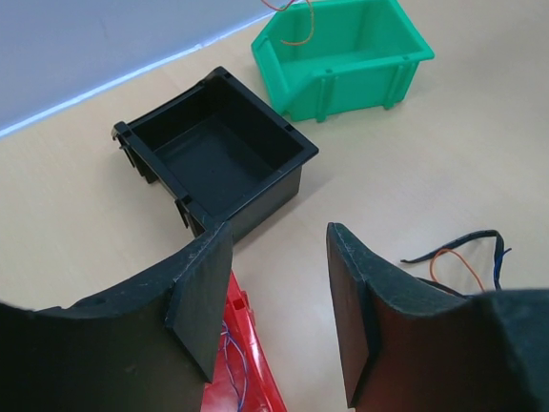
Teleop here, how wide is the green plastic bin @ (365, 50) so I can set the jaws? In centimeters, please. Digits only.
13.0

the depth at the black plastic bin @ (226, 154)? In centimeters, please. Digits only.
41.0

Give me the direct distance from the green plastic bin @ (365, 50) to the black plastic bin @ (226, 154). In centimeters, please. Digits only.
24.6

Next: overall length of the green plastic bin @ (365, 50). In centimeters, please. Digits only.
18.7

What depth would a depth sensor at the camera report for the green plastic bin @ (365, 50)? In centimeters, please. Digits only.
50.2

